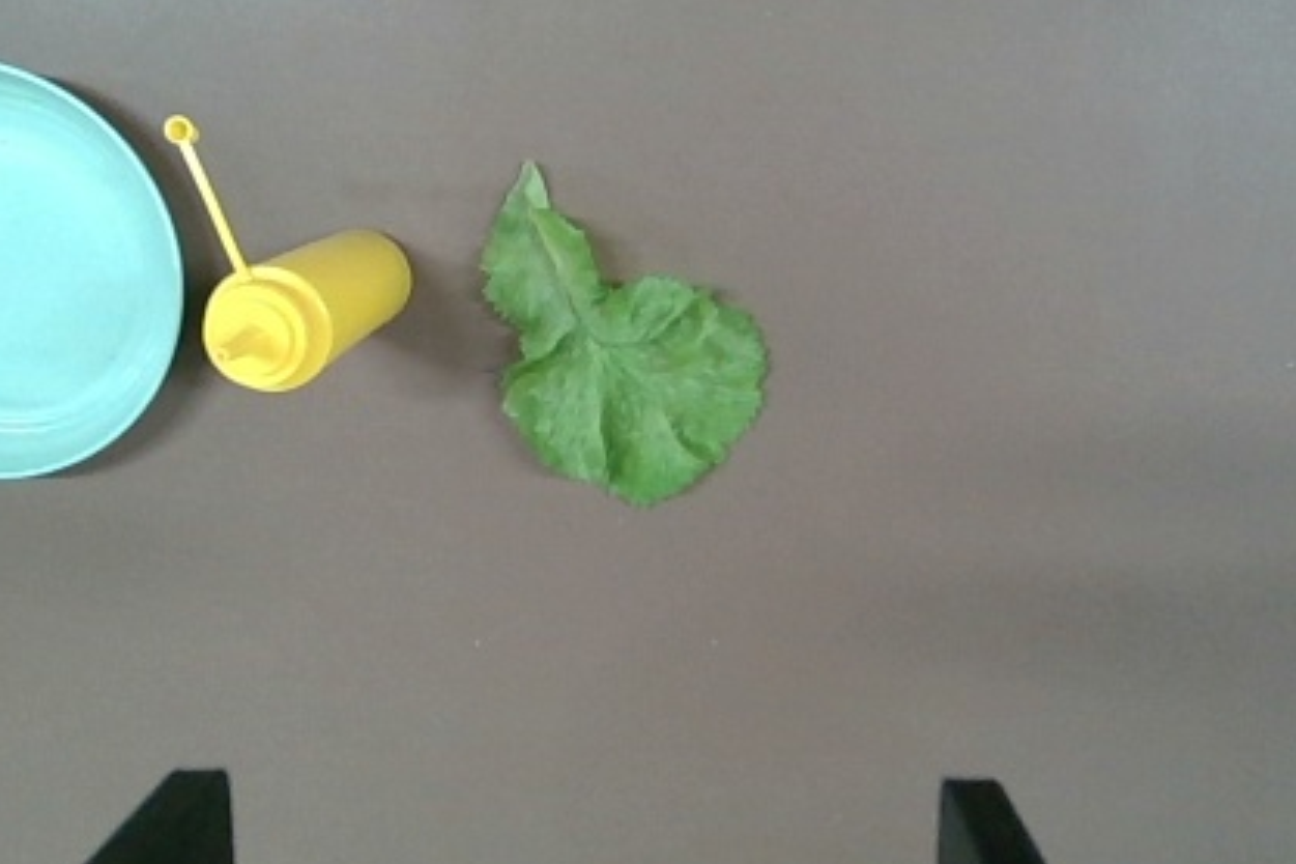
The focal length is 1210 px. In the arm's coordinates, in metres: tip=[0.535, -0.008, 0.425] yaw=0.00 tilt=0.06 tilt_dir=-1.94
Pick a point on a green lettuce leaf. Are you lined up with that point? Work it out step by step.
Green lettuce leaf: at (626, 365)
Where the gripper would land: (665, 343)
Offset right in the picture ≈ -0.019 m
Offset up in the picture ≈ -0.011 m
Picture right, in the arm's axes = (cos(yaw), sin(yaw)) = (cos(0.00), sin(0.00)) = (1.000, 0.000)
Picture up, in the arm's axes = (-sin(yaw), cos(yaw)) = (0.000, 1.000)
Move = offset right × picture right + offset up × picture up = -0.019 × (1.000, 0.000) + (-0.011) × (0.000, 1.000) = (-0.019, -0.011) m
Goal = tip + move = (0.535, -0.008) + (-0.019, -0.011) = (0.516, -0.019) m
Distance to move = √((-0.019)² + (-0.011)²) = 0.022 m
Lined up (within 0.02 m)? 0.022 ≥ 0.02, so no
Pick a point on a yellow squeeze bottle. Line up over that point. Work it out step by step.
Yellow squeeze bottle: at (303, 312)
Where the gripper would land: (665, 343)
Offset right in the picture ≈ -0.128 m
Offset up in the picture ≈ 0.033 m
Picture right, in the arm's axes = (cos(yaw), sin(yaw)) = (cos(0.00), sin(0.00)) = (1.000, 0.000)
Picture up, in the arm's axes = (-sin(yaw), cos(yaw)) = (0.000, 1.000)
Move = offset right × picture right + offset up × picture up = -0.128 × (1.000, 0.000) + 0.033 × (0.000, 1.000) = (-0.128, 0.033) m
Goal = tip + move = (0.535, -0.008) + (-0.128, 0.033) = (0.407, 0.025) m
Distance to move = √((-0.128)² + 0.033²) = 0.132 m
Lined up before the move (within 0.02 m)? 0.132 ≥ 0.02, so no
